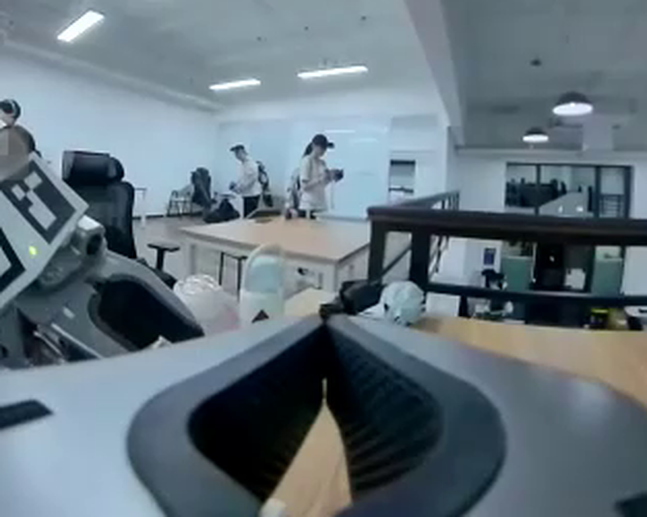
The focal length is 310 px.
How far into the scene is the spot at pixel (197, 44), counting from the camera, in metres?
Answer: Around 4.426 metres
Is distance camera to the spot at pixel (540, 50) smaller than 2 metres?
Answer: No
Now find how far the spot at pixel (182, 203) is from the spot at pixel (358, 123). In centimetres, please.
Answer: Around 391.5 centimetres
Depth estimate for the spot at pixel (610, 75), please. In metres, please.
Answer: Around 3.687 metres
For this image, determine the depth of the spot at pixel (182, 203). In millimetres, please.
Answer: Around 6090 millimetres
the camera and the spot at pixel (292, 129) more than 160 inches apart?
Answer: Yes
